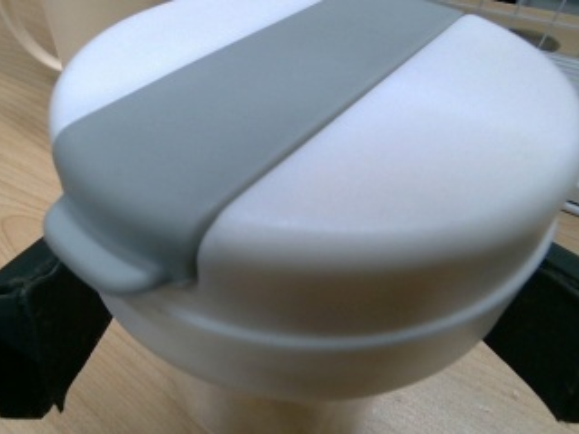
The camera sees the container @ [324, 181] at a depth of 48 mm.
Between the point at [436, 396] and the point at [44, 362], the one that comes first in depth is the point at [44, 362].
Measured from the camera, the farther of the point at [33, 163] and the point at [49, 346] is the point at [33, 163].
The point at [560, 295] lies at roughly 70 mm from the camera.
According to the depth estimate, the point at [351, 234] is 44 mm from the camera.
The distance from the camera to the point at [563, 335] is 70 mm.
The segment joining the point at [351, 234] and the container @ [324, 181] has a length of 8 mm.
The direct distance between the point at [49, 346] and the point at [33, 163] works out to 193 mm.
